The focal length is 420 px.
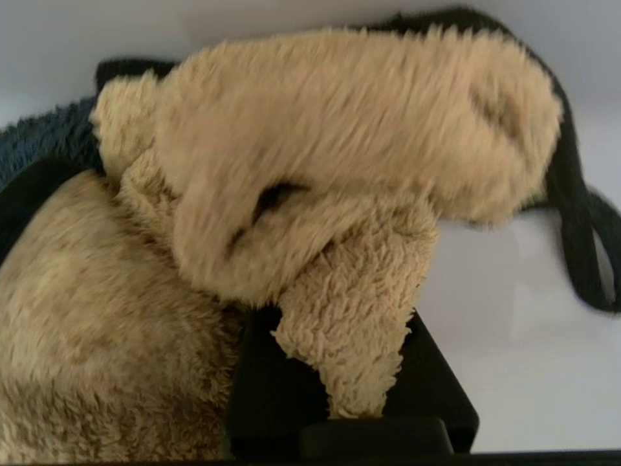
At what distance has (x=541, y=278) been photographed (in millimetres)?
138

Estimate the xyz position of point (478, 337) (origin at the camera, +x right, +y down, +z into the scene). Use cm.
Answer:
(5.4, 3.4, 13.7)

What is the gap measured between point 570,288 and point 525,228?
2.6 centimetres

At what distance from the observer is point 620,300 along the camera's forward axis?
0.140m

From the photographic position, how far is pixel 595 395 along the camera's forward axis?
0.142m

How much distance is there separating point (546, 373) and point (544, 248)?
42 mm

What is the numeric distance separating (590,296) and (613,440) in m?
0.050

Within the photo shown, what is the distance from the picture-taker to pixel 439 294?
0.134 metres

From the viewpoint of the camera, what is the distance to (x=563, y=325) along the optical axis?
14.0 centimetres

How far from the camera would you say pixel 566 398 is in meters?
0.142

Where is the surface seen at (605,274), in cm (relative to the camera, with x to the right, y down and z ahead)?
(9.5, 1.3, 13.9)

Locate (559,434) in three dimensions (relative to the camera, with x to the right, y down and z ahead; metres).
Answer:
(0.083, 0.067, 0.142)

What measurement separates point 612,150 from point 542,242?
34 mm

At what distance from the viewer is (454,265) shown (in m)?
0.134

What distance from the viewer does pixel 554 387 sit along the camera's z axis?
14.1 centimetres

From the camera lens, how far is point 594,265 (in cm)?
13.8
